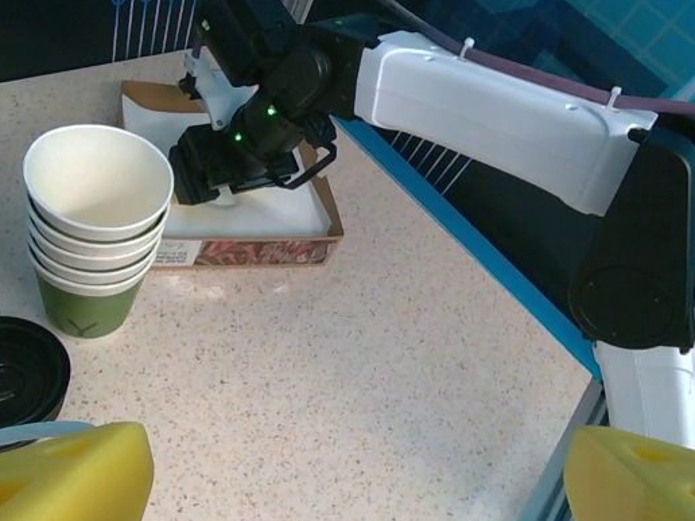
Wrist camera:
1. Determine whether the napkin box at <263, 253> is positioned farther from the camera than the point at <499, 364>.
no
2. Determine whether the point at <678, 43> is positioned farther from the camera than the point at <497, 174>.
no
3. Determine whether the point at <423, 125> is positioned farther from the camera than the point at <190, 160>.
no
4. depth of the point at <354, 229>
The point at <354, 229> sits about 25.9 inches away.
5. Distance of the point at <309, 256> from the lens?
Maybe 22.6 inches.
